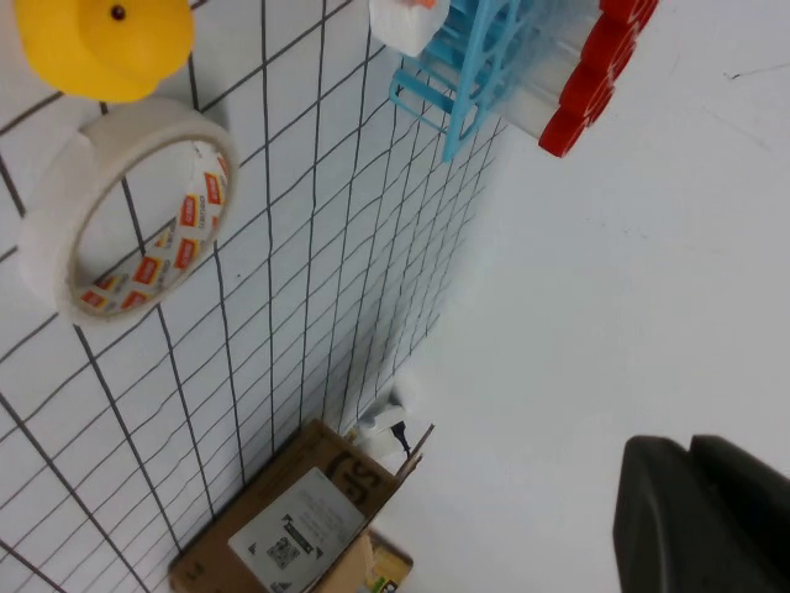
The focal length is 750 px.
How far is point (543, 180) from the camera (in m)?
0.800
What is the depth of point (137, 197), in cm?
29.8
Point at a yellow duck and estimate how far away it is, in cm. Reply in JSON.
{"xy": [103, 50], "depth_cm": 20.5}
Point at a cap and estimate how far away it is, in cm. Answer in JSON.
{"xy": [563, 130], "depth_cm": 43.6}
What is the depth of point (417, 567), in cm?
183.4
